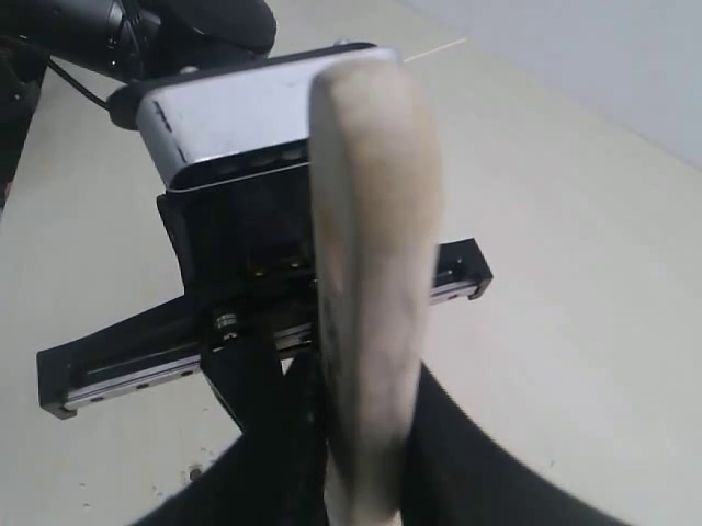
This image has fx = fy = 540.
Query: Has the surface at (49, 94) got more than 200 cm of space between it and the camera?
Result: No
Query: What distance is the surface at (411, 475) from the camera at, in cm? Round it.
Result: About 9 cm.
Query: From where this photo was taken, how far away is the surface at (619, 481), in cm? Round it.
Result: About 32 cm from the camera.
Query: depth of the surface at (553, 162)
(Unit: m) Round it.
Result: Estimated at 0.55 m.
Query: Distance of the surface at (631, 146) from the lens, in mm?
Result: 548 mm, roughly.
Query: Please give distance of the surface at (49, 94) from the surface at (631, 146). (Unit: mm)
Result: Best guess: 959 mm.
